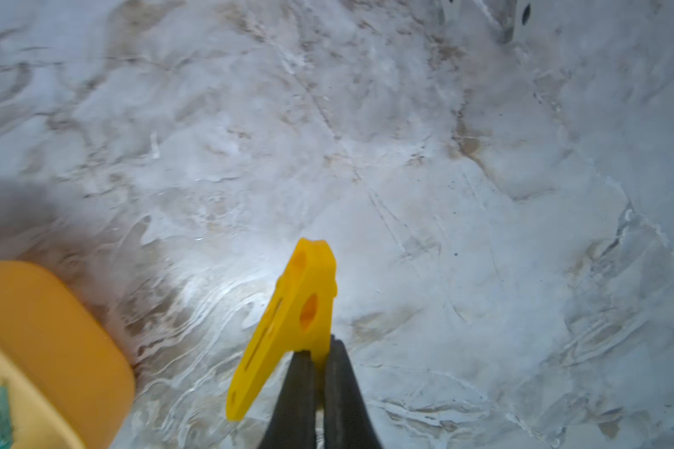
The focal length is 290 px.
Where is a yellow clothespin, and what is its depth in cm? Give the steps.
Pixel: (294, 328)
Edge pixels: (259, 322), (327, 353)
Span in the image = √((327 − 259)² + (353 − 322)²) = 75 px
Physical span ≈ 2.2 cm
Depth = focal length × physical span ÷ span in the image = 290 × 2.2 ÷ 75 = 8.5 cm
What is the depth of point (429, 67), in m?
0.19
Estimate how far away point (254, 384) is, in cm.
8.4
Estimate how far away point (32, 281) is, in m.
0.19
